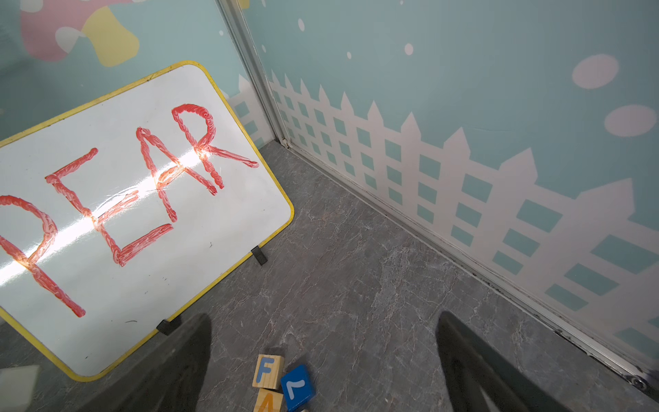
(1) closer to camera: the block at pixel (268,371) or the whiteboard at pixel (193,245)?
Solution: the block
(2) I'm about to grab the block at pixel (268,371). How wide is it?
Solution: 33 millimetres
(3) How far does the whiteboard at pixel (193,245) sit from the block at pixel (268,371)?
Solution: 197 millimetres
